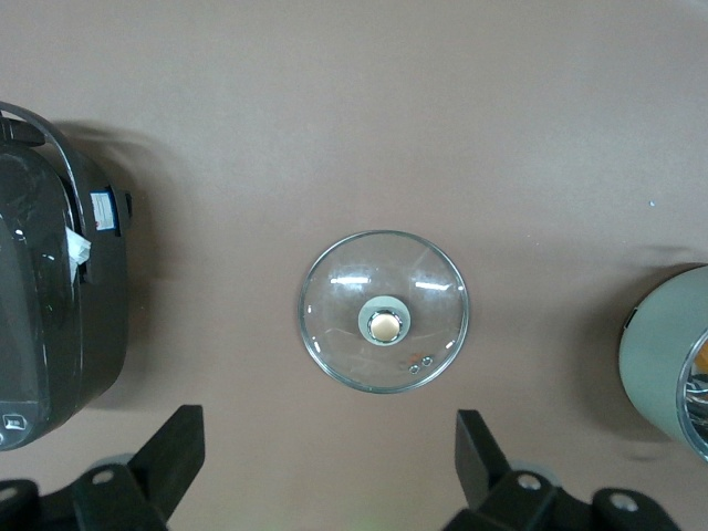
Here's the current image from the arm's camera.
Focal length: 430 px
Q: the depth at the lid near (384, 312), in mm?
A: Roughly 559 millimetres from the viewpoint.
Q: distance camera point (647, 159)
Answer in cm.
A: Somewhere near 56.7 centimetres.
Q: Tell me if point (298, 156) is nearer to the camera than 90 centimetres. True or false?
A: true
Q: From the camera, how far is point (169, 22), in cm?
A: That's 55.4 centimetres.
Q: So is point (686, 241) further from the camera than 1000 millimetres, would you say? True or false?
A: false
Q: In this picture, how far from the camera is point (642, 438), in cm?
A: It's about 63.7 centimetres away.
